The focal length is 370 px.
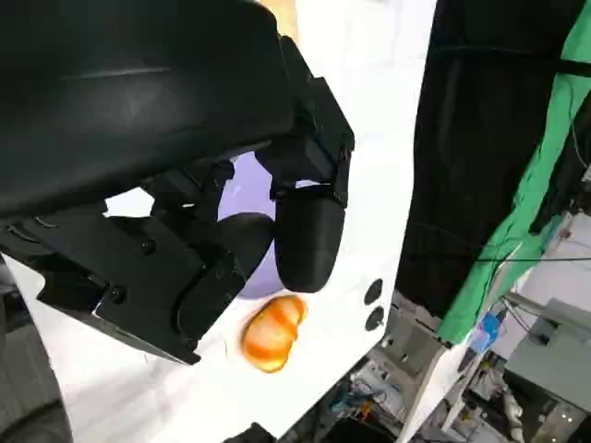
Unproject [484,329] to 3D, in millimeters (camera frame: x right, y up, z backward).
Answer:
(668, -387, -1311)

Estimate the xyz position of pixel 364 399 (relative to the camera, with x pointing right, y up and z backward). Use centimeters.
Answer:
(46.2, -128.0, -261.7)

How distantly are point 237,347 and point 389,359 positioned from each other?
113.7cm

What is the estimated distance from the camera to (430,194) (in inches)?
36.67

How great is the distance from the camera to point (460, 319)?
38.41 inches

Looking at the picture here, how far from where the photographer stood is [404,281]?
3.520ft

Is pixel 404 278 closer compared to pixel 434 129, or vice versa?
pixel 434 129

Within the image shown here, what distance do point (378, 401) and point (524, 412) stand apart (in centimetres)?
92.0

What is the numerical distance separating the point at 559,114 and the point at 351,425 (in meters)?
2.209

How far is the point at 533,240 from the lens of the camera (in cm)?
112.7

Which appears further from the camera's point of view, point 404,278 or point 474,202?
point 404,278

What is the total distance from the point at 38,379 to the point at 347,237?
997 mm

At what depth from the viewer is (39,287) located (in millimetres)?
254

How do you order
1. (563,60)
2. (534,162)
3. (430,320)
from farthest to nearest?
1. (430,320)
2. (534,162)
3. (563,60)

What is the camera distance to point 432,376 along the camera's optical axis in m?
1.163

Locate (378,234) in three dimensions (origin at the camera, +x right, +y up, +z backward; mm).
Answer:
(128, -20, -602)

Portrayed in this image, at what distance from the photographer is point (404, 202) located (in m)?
0.629

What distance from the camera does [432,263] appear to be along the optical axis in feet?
3.236

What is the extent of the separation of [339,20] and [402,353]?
9.922 ft

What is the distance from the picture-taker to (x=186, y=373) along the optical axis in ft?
1.309

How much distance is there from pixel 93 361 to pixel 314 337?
0.341 meters

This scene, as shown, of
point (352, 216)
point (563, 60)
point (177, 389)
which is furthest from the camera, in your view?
point (563, 60)

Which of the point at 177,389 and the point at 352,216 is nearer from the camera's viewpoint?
the point at 177,389
